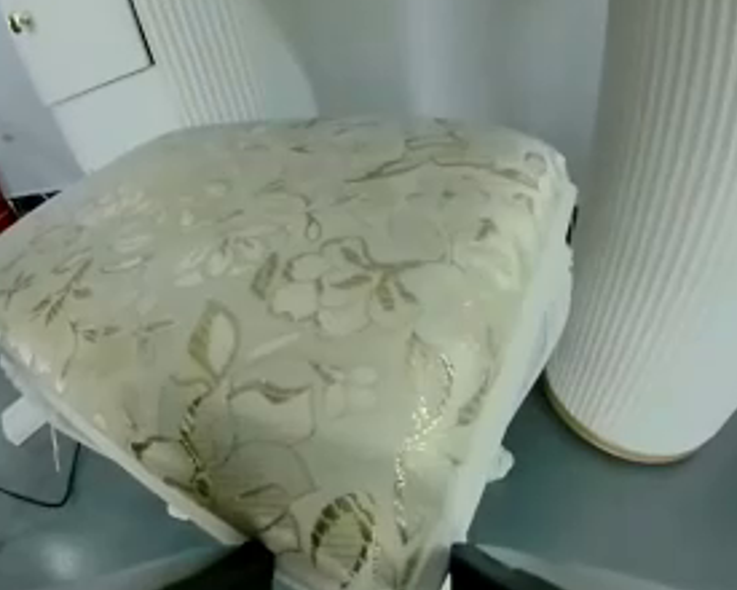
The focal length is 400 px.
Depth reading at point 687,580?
0.301 meters

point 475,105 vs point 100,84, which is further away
Point 475,105

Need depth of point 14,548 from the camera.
0.415 meters

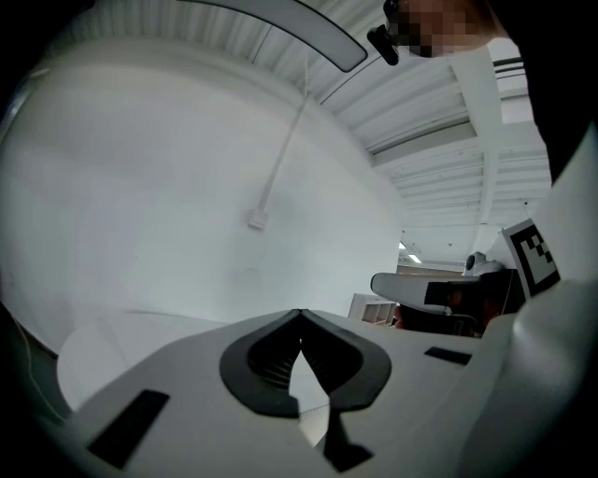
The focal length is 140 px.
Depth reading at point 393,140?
1.041 meters

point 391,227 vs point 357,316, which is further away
Point 391,227

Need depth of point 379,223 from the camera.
1.355 meters

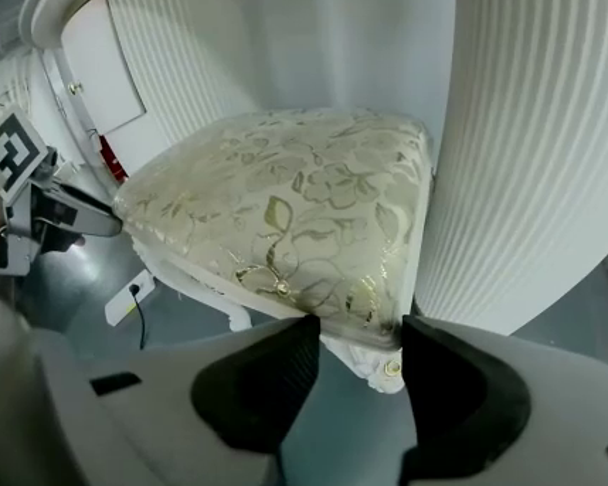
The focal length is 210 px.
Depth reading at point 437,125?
0.456 meters

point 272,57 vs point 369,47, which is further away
Point 272,57

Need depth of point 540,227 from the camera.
0.104 meters

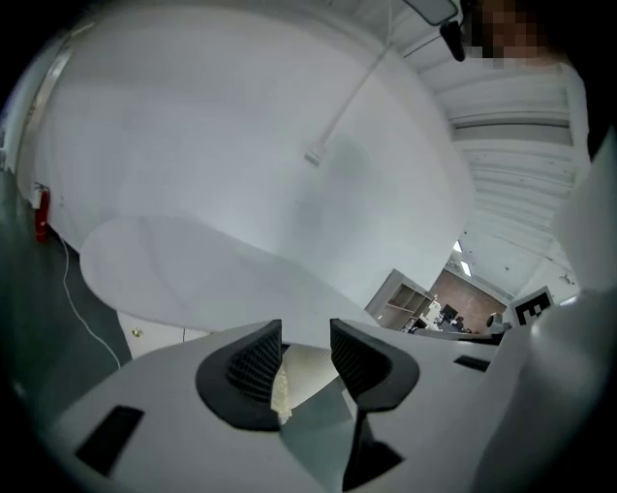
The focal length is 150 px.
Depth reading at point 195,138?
0.493 meters

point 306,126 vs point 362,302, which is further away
Point 362,302

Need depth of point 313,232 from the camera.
0.813 meters

